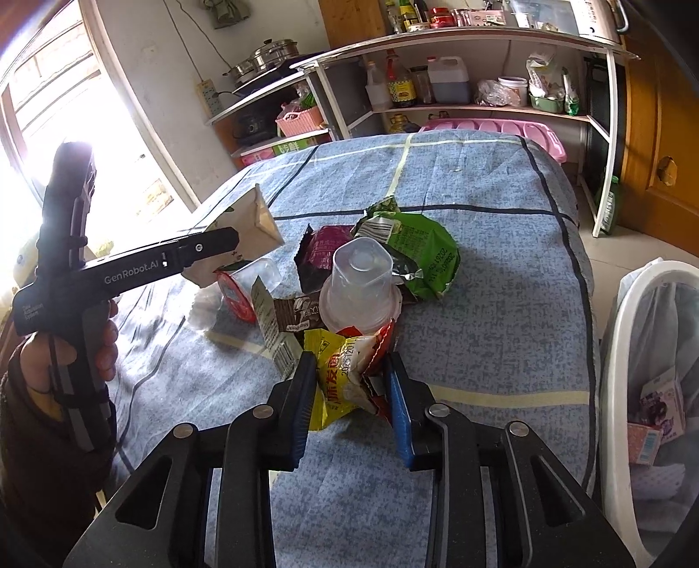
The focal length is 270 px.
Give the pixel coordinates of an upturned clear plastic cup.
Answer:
(363, 280)

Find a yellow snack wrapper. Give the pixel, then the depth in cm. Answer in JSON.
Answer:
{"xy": [337, 380], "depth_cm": 10.7}

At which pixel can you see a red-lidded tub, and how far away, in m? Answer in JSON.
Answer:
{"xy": [236, 293], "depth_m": 0.185}

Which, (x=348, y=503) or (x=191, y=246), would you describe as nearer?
(x=348, y=503)

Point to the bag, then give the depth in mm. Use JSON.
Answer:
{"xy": [258, 219], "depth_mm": 194}

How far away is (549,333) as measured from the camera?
116 millimetres

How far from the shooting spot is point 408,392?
0.087m

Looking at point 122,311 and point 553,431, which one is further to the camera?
point 122,311

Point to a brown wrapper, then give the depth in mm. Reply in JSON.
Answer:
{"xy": [293, 319], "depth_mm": 154}

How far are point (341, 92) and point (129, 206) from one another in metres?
3.429

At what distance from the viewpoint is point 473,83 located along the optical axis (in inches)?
30.23

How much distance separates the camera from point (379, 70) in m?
0.854

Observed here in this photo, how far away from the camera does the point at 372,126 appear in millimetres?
1107

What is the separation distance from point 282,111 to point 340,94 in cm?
29.1

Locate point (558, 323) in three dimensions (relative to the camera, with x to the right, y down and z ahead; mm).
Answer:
(118, 17, 117)

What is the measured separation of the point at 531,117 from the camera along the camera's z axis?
703 mm

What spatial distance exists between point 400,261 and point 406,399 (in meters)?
0.083

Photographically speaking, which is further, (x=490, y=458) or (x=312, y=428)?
(x=312, y=428)

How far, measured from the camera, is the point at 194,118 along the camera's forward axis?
3.298ft

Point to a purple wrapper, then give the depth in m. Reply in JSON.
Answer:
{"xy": [328, 245], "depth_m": 0.171}

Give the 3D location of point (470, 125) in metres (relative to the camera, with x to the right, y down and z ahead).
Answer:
(0.474, -0.652, 0.813)

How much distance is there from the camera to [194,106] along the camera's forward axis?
972 millimetres

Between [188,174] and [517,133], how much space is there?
1495mm
